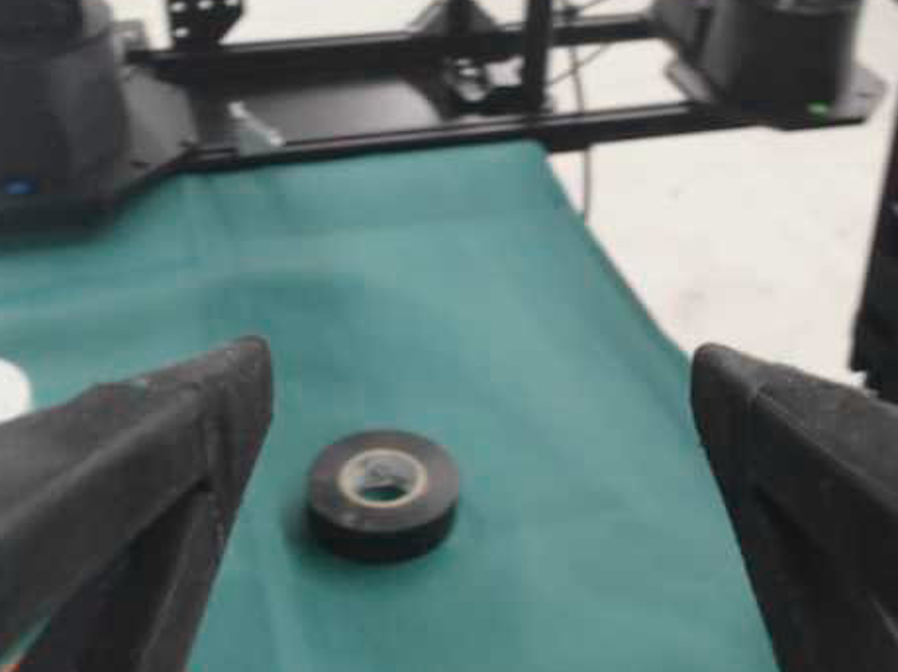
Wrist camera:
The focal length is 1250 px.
gripper aperture needed for the black tape roll at 383,486?
1: 6.4 centimetres
2: 3.9 centimetres
Answer: 1
How far off is the green cloth at 432,294 from whoever took this picture?
1: 155.0 centimetres
2: 32.4 centimetres
3: 70.8 centimetres
Answer: 3
